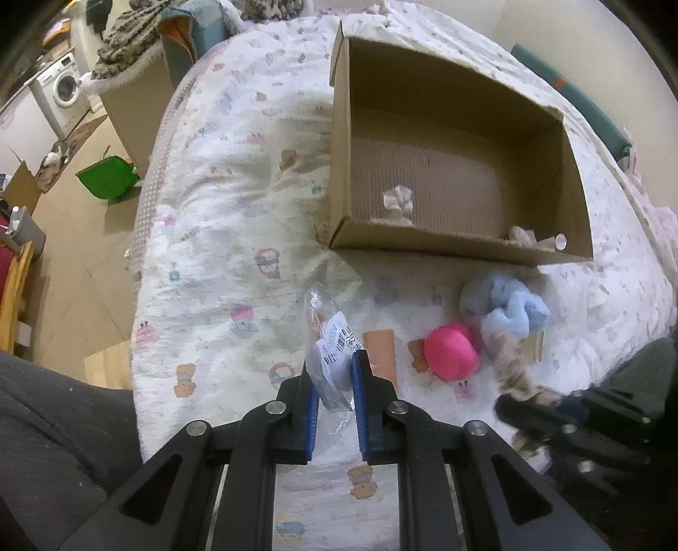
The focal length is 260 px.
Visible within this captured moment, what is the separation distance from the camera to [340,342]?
12.0 cm

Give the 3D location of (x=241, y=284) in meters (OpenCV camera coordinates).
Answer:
(-0.078, -0.003, 0.207)

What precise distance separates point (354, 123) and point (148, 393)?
1.076ft

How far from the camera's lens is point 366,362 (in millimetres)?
107

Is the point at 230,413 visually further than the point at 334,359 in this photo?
Yes

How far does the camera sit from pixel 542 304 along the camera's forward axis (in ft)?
0.533

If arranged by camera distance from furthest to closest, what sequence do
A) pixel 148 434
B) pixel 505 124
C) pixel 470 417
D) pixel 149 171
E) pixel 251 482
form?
pixel 149 171, pixel 505 124, pixel 470 417, pixel 148 434, pixel 251 482

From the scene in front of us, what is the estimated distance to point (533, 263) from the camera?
0.235 metres

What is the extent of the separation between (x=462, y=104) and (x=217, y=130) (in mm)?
292

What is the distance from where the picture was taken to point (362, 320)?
0.677 feet

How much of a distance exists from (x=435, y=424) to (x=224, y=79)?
17.33 inches

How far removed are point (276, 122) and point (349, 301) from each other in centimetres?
24.8

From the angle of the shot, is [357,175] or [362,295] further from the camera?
[357,175]

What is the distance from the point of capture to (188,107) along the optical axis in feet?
0.812

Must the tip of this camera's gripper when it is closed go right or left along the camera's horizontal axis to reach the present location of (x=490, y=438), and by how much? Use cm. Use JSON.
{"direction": "right", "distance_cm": 4.4}

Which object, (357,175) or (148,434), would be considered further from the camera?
(357,175)

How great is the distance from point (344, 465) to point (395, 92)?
1.138ft

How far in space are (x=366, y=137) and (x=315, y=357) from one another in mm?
247

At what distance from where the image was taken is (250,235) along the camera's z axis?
21.6 cm

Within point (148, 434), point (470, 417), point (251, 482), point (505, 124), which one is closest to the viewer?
point (251, 482)

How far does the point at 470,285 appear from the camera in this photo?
0.212 m

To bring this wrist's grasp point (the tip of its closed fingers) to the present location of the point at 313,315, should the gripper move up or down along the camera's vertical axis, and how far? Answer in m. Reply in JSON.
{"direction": "up", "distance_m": 0.022}

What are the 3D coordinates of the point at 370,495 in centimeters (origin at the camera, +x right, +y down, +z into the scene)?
(2.5, 14.9, 14.3)

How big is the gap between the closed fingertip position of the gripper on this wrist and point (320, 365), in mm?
32

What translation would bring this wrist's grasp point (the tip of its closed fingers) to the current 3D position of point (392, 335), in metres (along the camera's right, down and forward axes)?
(0.046, 0.003, 0.074)

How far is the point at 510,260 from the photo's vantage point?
228 mm

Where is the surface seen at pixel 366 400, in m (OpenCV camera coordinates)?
(0.010, 0.038, 0.083)
